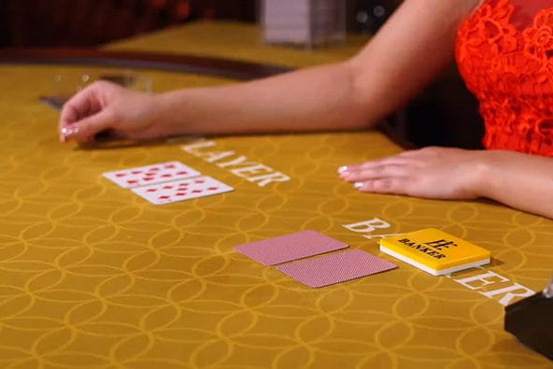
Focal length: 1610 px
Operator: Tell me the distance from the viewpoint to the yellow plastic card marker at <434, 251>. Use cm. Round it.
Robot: 138 cm
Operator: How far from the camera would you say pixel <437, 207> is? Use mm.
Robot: 1532 mm
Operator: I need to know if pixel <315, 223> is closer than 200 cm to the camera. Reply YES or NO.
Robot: YES
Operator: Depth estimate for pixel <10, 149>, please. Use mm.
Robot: 1721 mm
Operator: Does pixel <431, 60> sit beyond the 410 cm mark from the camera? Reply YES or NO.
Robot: NO
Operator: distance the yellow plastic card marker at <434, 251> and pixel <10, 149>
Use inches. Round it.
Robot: 22 in
